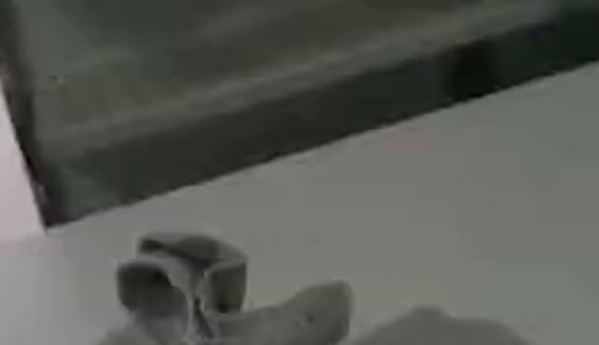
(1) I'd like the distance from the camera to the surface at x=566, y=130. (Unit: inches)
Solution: The depth of the surface at x=566, y=130 is 24.0 inches.
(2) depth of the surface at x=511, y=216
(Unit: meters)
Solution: The surface at x=511, y=216 is at a depth of 0.488 meters.
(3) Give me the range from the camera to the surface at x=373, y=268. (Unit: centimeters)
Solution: The surface at x=373, y=268 lies at roughly 45.3 centimeters from the camera.
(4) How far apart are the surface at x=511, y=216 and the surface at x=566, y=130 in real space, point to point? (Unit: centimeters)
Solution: Going straight from the surface at x=511, y=216 to the surface at x=566, y=130 covers 15.4 centimeters.
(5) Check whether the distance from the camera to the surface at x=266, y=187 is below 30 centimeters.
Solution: no
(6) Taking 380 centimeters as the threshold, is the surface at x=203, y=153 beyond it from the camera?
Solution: no
